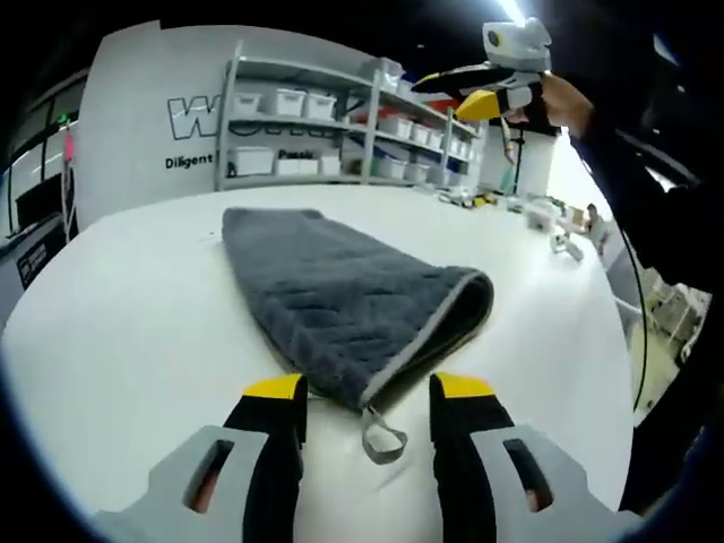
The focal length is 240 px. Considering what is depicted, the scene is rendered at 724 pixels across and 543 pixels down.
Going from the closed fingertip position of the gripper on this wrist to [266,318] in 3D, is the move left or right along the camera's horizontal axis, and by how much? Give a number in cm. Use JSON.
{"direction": "left", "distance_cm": 7.1}

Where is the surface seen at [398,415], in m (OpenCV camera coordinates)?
(0.019, 0.084, 0.121)

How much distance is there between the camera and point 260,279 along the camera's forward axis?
197 mm

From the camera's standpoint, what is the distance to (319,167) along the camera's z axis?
236.2 centimetres

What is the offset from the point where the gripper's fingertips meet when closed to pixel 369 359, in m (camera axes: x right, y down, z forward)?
(0.004, -0.002, 0.004)

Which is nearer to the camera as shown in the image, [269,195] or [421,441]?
[421,441]

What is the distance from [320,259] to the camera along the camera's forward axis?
0.251 m

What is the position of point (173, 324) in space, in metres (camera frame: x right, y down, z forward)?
(-0.166, 0.045, 0.154)

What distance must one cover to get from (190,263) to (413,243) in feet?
1.163

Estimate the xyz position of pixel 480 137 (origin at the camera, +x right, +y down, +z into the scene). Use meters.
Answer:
(2.211, -2.611, 3.762)

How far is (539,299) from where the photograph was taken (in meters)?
0.272

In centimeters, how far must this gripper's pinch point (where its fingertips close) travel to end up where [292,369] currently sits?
5.2

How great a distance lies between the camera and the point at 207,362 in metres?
0.131

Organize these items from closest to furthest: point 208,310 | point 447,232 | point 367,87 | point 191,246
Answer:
point 208,310 → point 191,246 → point 447,232 → point 367,87

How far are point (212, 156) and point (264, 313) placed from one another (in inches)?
99.09

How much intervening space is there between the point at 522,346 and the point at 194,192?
8.813 feet

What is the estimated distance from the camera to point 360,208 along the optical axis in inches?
25.87

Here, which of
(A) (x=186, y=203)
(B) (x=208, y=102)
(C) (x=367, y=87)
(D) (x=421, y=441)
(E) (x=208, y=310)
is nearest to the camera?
(D) (x=421, y=441)

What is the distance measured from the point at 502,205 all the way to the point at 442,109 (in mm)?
3319

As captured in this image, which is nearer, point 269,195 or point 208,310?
point 208,310

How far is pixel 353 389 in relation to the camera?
0.371 feet

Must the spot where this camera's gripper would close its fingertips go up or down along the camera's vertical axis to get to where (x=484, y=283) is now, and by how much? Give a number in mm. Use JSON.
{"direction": "up", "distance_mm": 40}

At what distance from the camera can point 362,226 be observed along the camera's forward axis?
0.477m

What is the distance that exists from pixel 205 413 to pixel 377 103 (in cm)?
271.6

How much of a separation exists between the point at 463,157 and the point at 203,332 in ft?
14.365

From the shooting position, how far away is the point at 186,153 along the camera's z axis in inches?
64.31

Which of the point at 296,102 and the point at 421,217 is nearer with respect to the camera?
the point at 421,217
